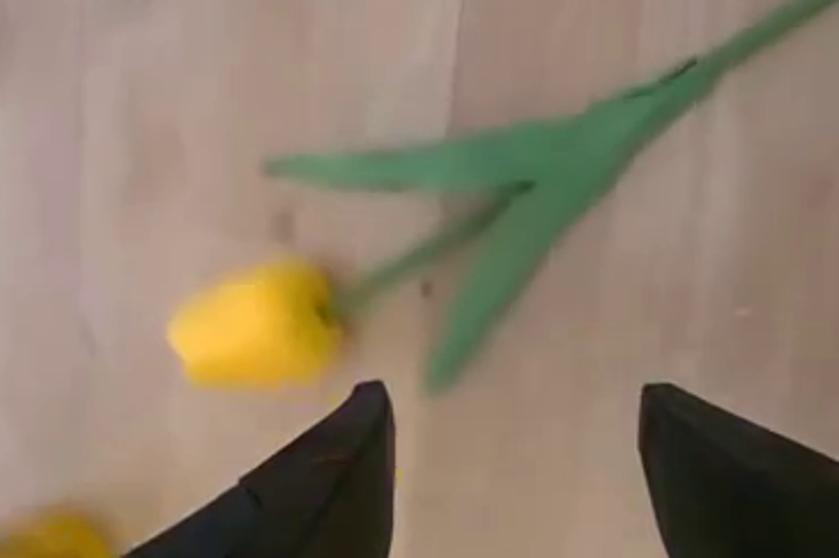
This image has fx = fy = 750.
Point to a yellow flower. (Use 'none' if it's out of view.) <256, 322>
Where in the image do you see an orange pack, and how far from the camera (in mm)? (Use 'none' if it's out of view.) none
